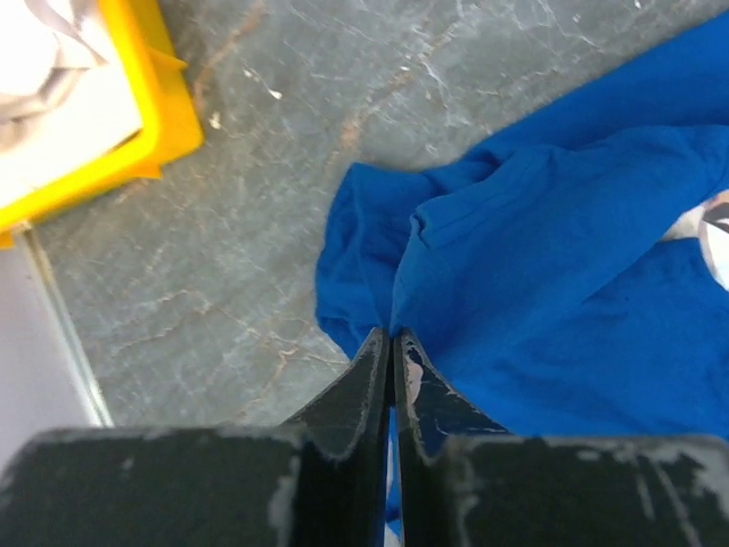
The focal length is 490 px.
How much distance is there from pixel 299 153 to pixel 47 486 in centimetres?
30.0

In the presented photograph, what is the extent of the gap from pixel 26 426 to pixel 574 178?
455 millimetres

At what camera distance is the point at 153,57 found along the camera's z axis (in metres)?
0.30

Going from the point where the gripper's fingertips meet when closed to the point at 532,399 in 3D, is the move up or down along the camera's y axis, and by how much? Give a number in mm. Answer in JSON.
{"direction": "down", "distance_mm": 54}

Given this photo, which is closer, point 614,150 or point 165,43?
point 614,150

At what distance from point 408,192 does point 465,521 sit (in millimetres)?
267

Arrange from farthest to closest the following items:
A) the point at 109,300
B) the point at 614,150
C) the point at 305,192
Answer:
the point at 109,300 > the point at 305,192 > the point at 614,150

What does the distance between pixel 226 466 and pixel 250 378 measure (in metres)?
0.33

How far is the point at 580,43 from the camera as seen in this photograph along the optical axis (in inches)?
10.12

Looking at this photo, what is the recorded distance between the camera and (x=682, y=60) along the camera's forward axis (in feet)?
0.79

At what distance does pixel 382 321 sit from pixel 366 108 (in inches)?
5.09

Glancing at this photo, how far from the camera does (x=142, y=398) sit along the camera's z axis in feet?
1.26

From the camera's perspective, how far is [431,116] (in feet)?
0.94

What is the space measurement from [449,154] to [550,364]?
0.14 m

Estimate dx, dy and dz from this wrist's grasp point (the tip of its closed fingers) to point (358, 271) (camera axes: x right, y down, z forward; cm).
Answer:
(-1.1, -2.0, 14.7)

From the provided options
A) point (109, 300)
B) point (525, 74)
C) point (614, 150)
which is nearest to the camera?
point (614, 150)

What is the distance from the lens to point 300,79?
1.025 ft

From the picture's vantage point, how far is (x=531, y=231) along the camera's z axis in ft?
0.80

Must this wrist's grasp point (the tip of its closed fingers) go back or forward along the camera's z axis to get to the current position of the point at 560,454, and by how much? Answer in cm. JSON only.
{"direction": "back", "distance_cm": 11.7}

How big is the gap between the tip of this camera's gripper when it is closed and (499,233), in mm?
126

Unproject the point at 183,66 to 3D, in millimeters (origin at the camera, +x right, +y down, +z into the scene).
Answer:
(-117, -134, 327)

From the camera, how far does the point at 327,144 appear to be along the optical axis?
0.31 m

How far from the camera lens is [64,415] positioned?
0.44 metres

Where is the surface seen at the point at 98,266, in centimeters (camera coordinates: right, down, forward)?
(-19.9, -0.6, 38.2)

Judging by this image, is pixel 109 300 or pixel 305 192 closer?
pixel 305 192

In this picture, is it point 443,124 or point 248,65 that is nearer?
point 443,124

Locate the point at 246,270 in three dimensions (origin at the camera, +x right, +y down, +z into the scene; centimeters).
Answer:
(-7.9, -0.2, 34.1)
